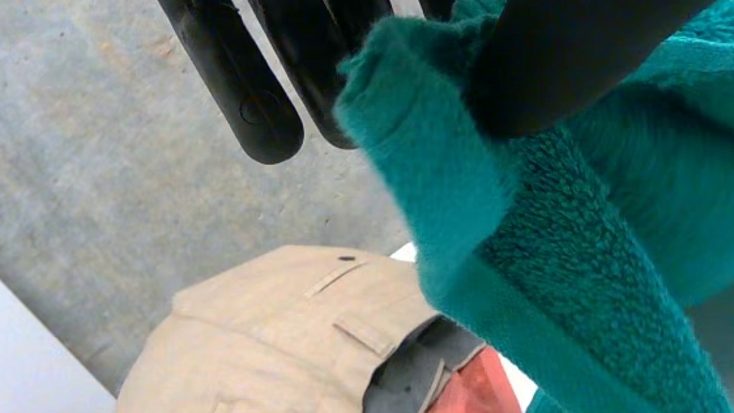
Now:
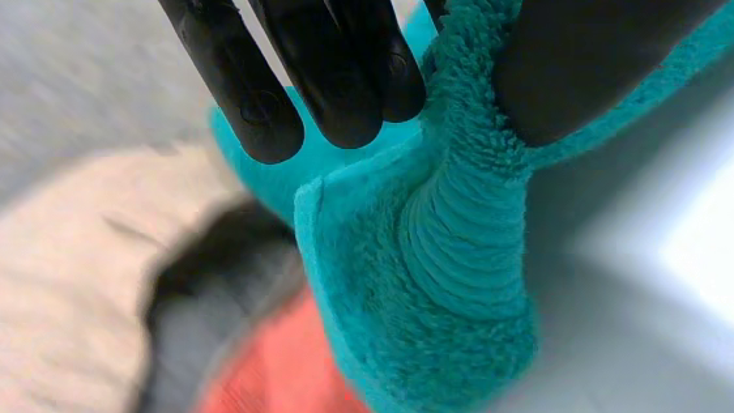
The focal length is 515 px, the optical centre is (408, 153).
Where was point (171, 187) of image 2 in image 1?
[371, 304]
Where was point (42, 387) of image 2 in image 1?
out of view
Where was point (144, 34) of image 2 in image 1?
[316, 136]
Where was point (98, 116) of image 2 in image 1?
[270, 193]
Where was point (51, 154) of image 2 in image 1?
[232, 217]
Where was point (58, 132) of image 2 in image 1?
[240, 201]
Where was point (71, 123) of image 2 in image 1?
[251, 195]
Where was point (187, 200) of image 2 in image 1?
[386, 320]
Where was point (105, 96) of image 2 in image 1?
[278, 178]
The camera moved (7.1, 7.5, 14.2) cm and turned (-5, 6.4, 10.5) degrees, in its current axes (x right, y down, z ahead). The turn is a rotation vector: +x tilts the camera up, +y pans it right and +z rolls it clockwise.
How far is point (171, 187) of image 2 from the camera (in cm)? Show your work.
Match in image 1: (371, 304)
Lens distortion: small
With the camera's turn undone = (371, 304) rotated by (5, -6.4, -10.5) degrees = (338, 267)
Parallax in x = 338 - 171 = 167 px
Pixels from centre = 338 - 408 = -70 px
Depth = (focal length · move right - pixels from centre · move ahead) / parallax = (515 · 7.1 - (-70) · 14.2) / 167 = (3656.5 - (-994)) / 167 = 4650.5 / 167 = 27.8 cm
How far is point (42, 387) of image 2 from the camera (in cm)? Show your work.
Match in image 1: out of view, so can't triangulate
Depth by eye ≈ 21.9 cm
